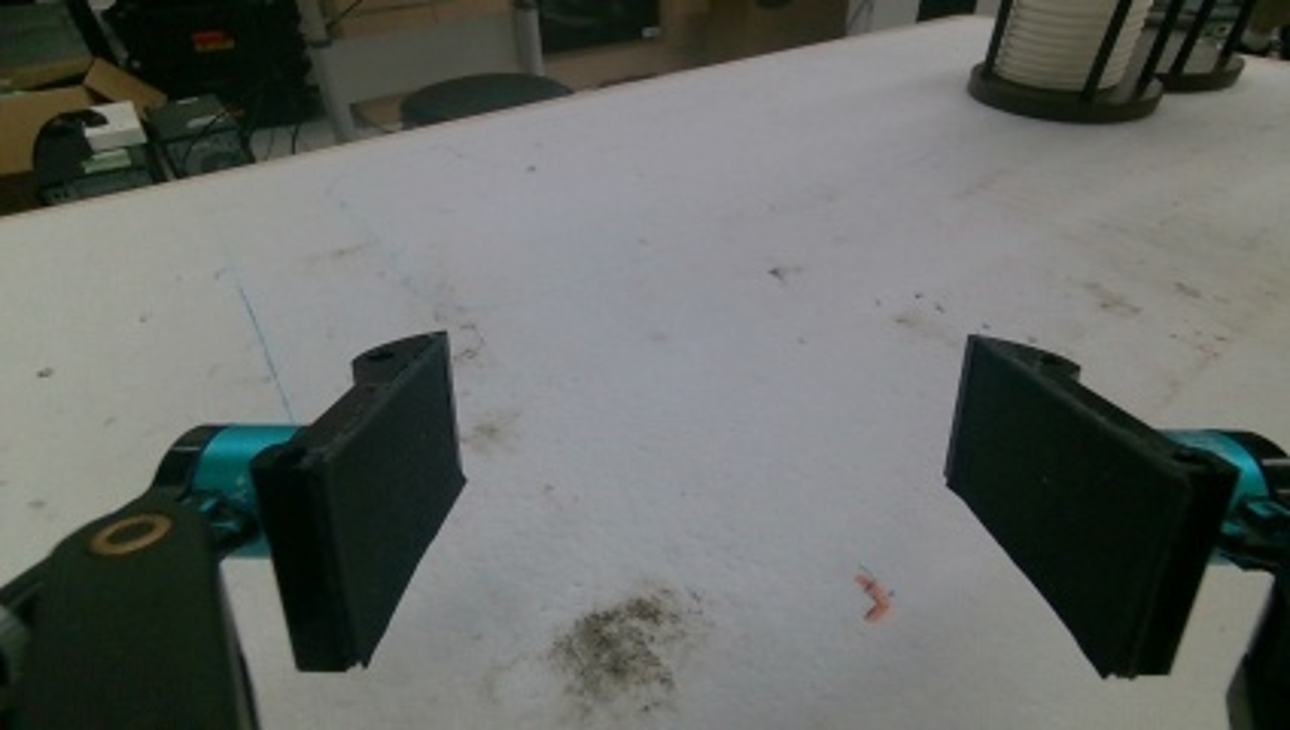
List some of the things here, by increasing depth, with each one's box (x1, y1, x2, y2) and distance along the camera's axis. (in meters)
black electronic device: [0, 335, 465, 730], 0.054 m
black electronic device: [946, 338, 1290, 730], 0.079 m
black lantern: [971, 0, 1165, 125], 0.383 m
black lantern: [1144, 0, 1257, 91], 0.428 m
black electronic device: [33, 110, 161, 207], 1.177 m
black round stool: [402, 73, 572, 128], 1.206 m
black electronic device: [149, 94, 253, 179], 1.295 m
black electronic device: [103, 0, 316, 131], 1.989 m

